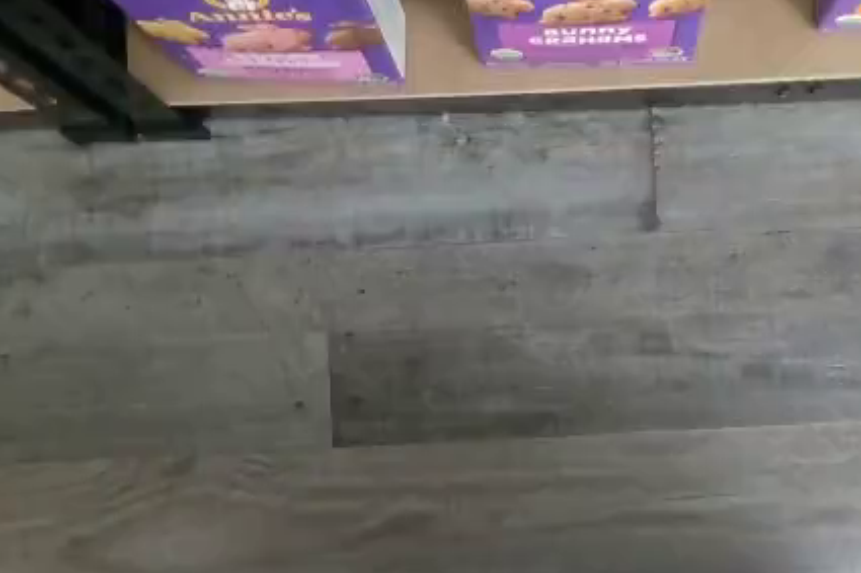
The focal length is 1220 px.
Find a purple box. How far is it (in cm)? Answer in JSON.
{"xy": [240, 3], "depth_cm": 65.2}
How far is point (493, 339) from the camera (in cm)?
87.4
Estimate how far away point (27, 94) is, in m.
0.787
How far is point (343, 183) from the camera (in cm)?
88.5
